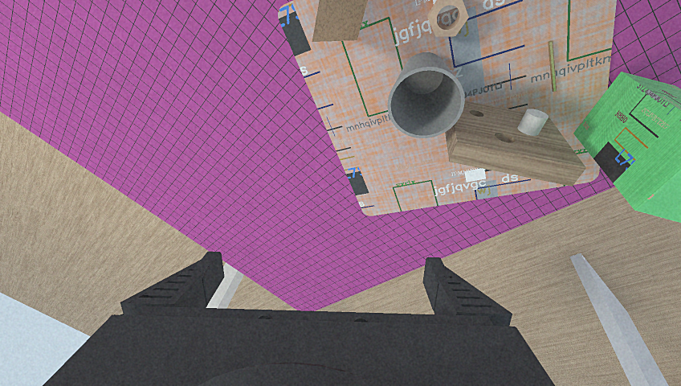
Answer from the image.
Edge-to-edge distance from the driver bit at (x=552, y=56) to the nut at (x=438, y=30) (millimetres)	83
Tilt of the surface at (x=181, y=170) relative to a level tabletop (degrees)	0
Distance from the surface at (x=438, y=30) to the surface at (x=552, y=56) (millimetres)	117
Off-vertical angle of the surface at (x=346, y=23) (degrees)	35
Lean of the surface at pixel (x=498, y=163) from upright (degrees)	90
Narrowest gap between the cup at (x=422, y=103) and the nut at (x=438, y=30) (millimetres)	17
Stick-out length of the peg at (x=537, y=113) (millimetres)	19
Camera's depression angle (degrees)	50
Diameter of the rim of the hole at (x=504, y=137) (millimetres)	19
